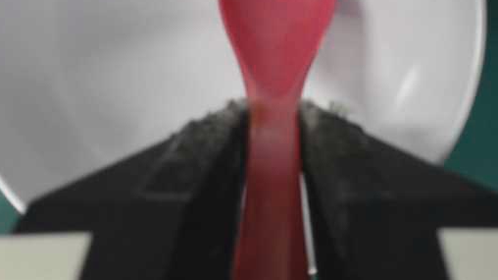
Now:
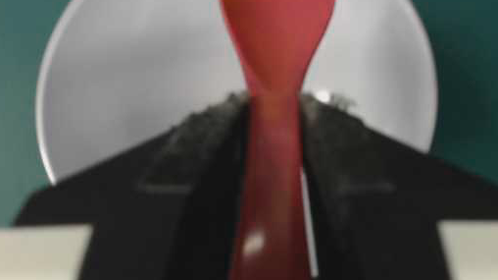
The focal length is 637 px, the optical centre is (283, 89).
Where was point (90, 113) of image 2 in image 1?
[30, 35]
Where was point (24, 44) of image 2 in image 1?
out of view
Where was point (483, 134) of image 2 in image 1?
out of view
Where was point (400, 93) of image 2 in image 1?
[433, 32]
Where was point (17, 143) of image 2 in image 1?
out of view
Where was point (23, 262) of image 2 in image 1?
on the gripper
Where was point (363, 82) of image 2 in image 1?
out of view
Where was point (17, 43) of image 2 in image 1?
out of view
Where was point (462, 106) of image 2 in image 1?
out of view
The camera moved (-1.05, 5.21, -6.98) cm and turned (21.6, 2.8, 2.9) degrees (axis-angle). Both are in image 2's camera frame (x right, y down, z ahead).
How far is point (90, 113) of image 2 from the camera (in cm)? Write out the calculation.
Match in image 1: (30, 35)
Lens distortion: small
Without the rotation = (30, 35) rotated by (-21.6, -2.8, -2.9) degrees = (-16, 297)
Shift in y = 297 − 113 = 184 px
Pixels from centre = 297 − 89 = 208 px
Depth = (focal length × move down − pixels from centre × move ahead) / shift = (637 × 5.21 − 208 × (-6.98)) / 184 = (3318.77 − (-1451.84)) / 184 = 4770.61 / 184 = 25.9 cm
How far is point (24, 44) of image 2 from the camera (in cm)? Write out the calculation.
Match in image 1: out of view, so can't triangulate
Estimated depth ≈ 32.3 cm
